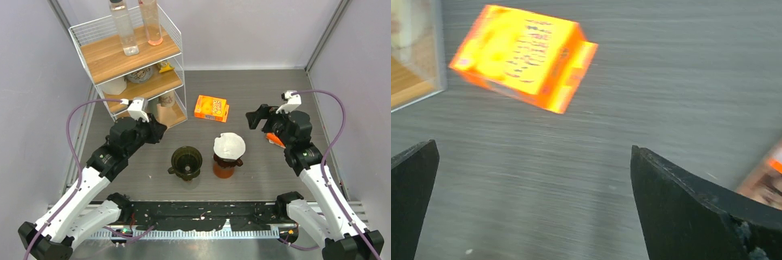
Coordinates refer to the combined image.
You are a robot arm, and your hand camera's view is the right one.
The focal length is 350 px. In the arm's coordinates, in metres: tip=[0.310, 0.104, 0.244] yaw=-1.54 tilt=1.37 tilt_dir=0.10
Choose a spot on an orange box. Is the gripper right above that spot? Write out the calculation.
Orange box: pixel (524, 55)
Spot straight below the gripper: (617, 230)
Offset right in the image: about -0.082 m
Offset up in the image: about 0.197 m
Image right, in the arm's axes = (cos(yaw), sin(yaw)) = (cos(-1.54), sin(-1.54)) = (0.031, -1.000)
Image up, in the arm's axes = (-sin(yaw), cos(yaw)) = (1.000, 0.031)
Move = offset right * image right + offset up * image up = -0.082 * (0.031, -1.000) + 0.197 * (1.000, 0.031) = (0.194, 0.088) m
New position = tip + move = (0.310, 0.104) + (0.194, 0.088) = (0.504, 0.192) m
Length of the move = sqrt(0.194^2 + 0.088^2) = 0.213 m
Lined up (within 0.02 m)? 0.213 >= 0.02, so no
